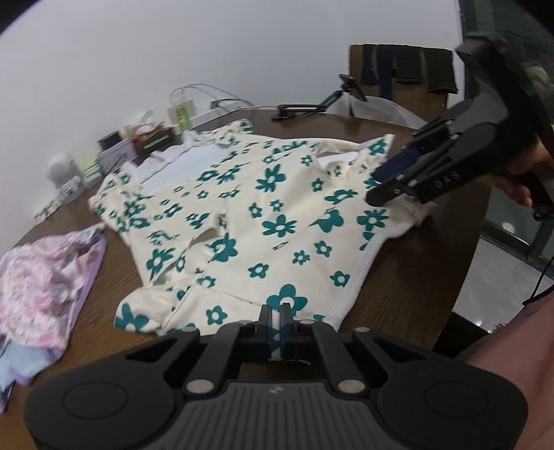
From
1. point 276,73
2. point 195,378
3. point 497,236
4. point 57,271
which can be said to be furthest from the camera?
point 497,236

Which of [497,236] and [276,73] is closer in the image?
[276,73]

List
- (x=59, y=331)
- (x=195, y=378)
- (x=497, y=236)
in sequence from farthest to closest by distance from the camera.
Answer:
(x=497, y=236) → (x=59, y=331) → (x=195, y=378)

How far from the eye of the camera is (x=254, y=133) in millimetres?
507

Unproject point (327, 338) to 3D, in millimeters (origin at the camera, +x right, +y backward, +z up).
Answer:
(17, -90, -29)

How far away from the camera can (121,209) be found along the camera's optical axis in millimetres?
326

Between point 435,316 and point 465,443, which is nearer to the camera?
point 465,443

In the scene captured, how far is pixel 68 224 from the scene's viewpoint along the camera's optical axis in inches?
16.24

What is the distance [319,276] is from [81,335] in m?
0.236

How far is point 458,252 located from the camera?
19.6 cm

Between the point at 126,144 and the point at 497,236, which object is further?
the point at 497,236

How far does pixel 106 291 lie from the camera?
0.785ft

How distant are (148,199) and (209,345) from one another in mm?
336

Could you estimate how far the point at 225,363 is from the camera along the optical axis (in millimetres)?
73

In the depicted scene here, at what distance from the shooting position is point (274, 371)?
157 mm

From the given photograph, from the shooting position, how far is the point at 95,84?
0.465 m

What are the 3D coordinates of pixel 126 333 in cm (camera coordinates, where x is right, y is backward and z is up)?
(-13.3, -19.6, -6.8)

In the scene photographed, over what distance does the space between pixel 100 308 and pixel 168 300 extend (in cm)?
10.4

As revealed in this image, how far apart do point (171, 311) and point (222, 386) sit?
0.456 feet

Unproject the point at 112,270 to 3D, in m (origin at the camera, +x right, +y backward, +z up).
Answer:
(-0.195, -0.265, -0.017)

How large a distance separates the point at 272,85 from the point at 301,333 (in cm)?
98.5

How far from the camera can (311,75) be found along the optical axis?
918 millimetres

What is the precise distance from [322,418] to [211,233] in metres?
0.215
